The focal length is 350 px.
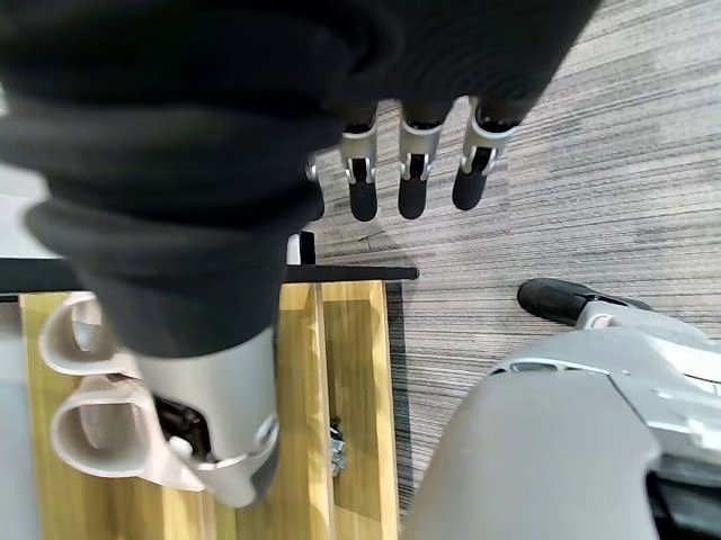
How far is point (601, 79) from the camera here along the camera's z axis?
497 millimetres

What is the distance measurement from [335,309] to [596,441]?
540 millimetres

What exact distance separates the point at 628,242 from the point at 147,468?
0.63 meters

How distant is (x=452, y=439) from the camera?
11.2 centimetres

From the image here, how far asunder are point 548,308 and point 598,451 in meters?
0.48

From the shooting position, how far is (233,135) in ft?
0.15

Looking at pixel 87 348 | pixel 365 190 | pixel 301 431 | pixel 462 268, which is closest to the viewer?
pixel 365 190

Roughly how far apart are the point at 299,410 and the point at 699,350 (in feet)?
1.33

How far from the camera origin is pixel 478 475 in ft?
0.30

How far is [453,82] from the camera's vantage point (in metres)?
0.06

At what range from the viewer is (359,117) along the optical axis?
105 mm

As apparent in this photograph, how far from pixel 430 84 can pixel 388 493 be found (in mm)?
675

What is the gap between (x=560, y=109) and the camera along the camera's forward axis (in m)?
0.53

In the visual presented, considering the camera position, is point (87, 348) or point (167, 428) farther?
point (87, 348)

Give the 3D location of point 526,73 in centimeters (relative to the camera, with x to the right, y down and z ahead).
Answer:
(3.2, -3.8, 6.3)

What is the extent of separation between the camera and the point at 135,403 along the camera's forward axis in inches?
12.51

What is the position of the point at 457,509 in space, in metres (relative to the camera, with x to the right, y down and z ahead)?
(0.027, 0.053, 0.085)

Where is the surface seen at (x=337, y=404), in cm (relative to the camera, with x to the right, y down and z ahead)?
(-1.3, 21.2, 63.8)

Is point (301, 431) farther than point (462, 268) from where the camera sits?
No

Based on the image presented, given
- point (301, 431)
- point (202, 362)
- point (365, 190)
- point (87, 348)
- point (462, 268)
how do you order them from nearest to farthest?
point (202, 362)
point (365, 190)
point (87, 348)
point (301, 431)
point (462, 268)

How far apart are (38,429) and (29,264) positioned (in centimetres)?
26.0

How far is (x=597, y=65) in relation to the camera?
498 millimetres

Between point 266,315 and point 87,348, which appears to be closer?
point 266,315
